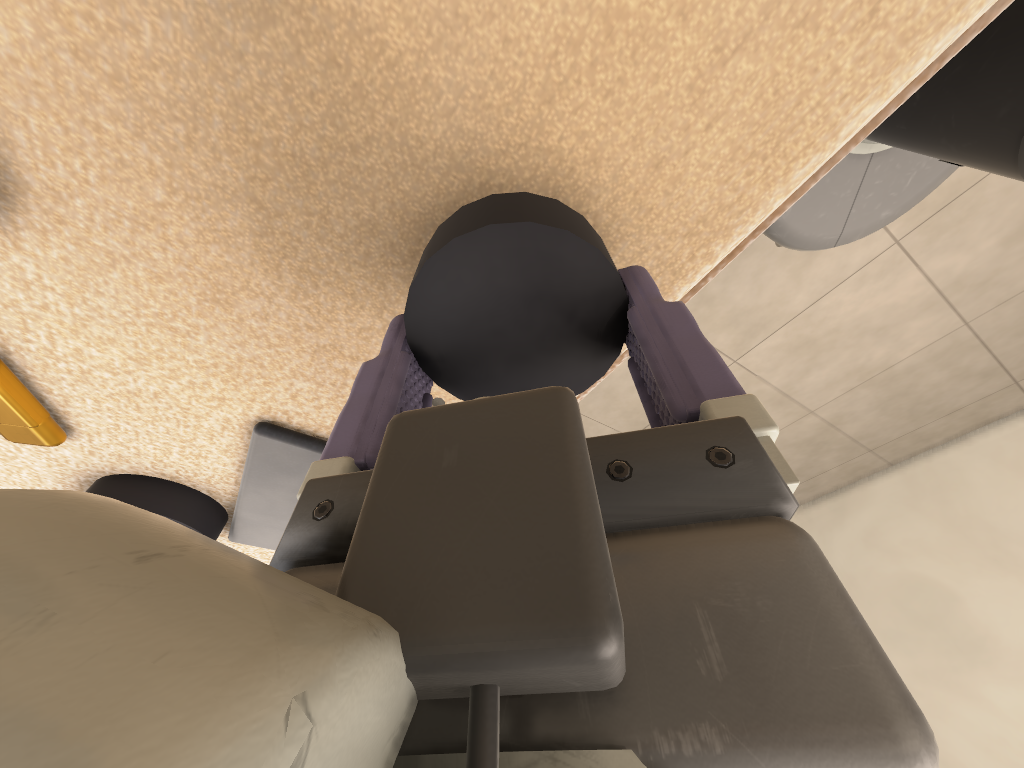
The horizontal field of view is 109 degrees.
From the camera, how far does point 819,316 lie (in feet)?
3.416

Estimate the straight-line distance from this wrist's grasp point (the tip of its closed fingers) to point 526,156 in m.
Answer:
0.071

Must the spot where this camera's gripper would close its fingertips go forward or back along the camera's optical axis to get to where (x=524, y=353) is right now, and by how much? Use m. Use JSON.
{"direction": "back", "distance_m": 0.025}

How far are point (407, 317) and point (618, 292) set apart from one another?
74 mm

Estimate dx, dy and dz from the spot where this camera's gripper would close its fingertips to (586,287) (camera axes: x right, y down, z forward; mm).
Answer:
(21, -3, -39)

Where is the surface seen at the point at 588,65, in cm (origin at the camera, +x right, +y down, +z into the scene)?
(2.9, -12.0, 13.7)

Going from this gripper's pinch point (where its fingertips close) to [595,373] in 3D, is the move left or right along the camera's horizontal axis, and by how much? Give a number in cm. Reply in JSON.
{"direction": "right", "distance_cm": 3.0}

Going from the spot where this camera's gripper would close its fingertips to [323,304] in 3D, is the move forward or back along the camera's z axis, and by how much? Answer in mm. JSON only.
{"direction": "forward", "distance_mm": 50}

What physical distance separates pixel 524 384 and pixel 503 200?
66 mm

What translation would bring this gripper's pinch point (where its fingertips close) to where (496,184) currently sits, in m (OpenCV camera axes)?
(-0.010, -0.062, 0.009)

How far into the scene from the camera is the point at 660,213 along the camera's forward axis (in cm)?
17.4

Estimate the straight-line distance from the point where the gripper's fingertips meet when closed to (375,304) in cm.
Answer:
9.6

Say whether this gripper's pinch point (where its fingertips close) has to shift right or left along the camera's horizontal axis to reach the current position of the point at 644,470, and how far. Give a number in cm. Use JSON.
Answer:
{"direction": "right", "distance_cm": 2.1}

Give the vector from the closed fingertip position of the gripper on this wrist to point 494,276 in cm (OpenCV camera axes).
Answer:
(-0.8, -0.5, -4.3)

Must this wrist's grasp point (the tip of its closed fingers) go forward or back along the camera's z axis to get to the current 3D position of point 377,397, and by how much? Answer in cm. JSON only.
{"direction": "back", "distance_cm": 4.0}

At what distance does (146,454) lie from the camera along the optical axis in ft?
0.981

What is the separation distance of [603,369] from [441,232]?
8.0cm

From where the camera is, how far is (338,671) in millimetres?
26

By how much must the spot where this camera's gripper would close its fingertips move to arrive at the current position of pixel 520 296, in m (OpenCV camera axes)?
(0.000, 0.000, -0.039)

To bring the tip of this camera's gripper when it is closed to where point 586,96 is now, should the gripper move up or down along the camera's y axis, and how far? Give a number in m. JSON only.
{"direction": "up", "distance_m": 0.086}
